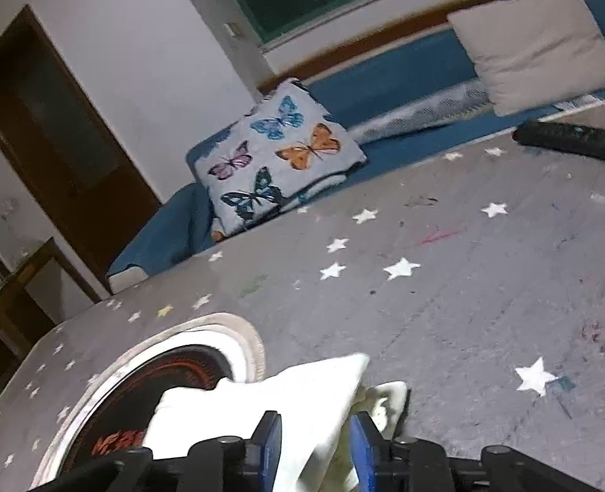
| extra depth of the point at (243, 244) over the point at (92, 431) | 196mm |
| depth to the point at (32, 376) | 638mm |
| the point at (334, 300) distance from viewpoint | 336mm |
